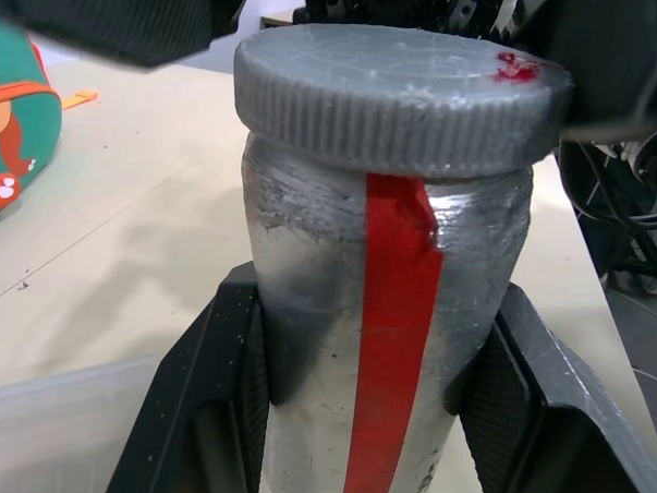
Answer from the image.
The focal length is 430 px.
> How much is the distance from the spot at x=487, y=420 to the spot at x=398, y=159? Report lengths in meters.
0.046 m
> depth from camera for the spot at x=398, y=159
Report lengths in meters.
0.051 m
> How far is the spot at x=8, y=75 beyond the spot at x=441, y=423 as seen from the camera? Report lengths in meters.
0.237 m
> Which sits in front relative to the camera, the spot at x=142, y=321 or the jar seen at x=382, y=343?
The jar seen at x=382, y=343
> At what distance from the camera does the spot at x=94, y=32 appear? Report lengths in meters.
0.072 m
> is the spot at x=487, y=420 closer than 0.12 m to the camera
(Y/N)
Y
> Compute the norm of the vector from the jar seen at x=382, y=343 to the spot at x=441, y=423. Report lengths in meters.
0.028 m
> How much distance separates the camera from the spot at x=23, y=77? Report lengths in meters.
0.328 m
